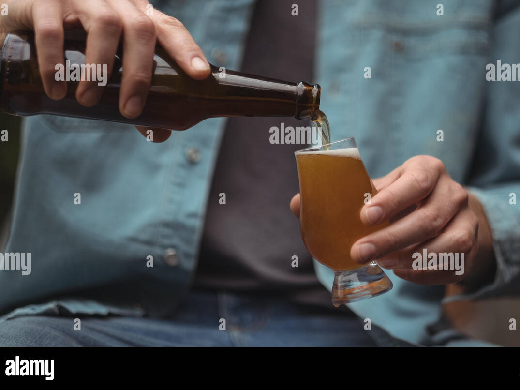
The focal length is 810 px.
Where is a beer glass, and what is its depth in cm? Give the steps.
Location: (338, 217)
Opposite edges: (323, 145), (356, 300)
Size in pixels = sqrt((356 - 323)**2 + (300 - 145)**2) = 158 px
Actual size ~ 11.5 cm
Depth = focal length * actual size / size in pixels = 810 * 11.5 / 158 = 59.0 cm
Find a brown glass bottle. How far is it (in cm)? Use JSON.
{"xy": [162, 94], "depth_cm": 56.1}
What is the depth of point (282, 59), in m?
0.823
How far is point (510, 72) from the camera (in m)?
0.834
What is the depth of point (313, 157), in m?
0.590
